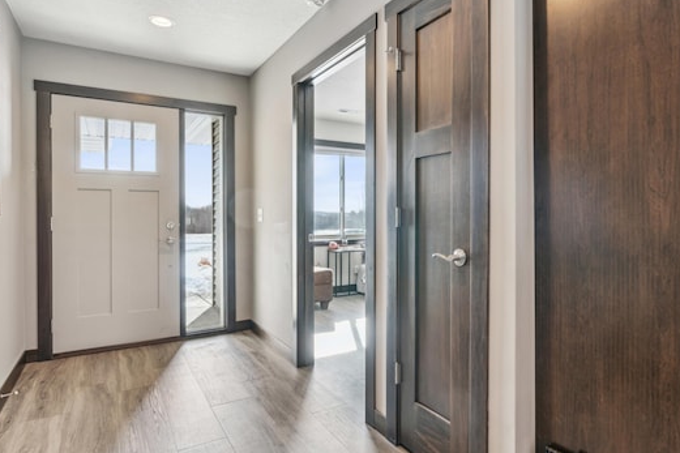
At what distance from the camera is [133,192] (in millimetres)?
3770

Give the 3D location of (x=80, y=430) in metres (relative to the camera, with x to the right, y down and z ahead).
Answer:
(-1.39, 1.09, 2.35)

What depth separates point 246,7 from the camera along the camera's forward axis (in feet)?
9.19

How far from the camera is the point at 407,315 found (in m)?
2.08

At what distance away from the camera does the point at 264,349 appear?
3657 mm

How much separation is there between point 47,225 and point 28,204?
0.21 metres

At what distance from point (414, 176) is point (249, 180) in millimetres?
2548

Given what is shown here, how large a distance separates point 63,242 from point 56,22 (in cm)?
167

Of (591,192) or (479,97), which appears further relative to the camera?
(479,97)

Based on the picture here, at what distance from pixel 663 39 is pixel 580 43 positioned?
26 centimetres

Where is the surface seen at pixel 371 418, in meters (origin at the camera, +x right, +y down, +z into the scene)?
(0.18, 1.05, 2.33)

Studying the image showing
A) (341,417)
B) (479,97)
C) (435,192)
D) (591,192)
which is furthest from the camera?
(341,417)

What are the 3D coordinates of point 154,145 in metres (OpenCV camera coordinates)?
(-1.65, -0.73, 3.84)

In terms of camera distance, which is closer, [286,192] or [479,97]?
[479,97]

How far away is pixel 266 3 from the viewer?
274 centimetres

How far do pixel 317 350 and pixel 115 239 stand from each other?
199cm

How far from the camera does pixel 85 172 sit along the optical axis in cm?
360

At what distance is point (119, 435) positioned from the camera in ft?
7.49

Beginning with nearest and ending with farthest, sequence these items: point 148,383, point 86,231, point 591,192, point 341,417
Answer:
1. point 591,192
2. point 341,417
3. point 148,383
4. point 86,231

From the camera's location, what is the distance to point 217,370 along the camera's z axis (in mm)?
3188

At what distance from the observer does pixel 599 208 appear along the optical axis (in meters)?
1.34

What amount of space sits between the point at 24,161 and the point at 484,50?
3494 millimetres

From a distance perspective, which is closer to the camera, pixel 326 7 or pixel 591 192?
pixel 591 192
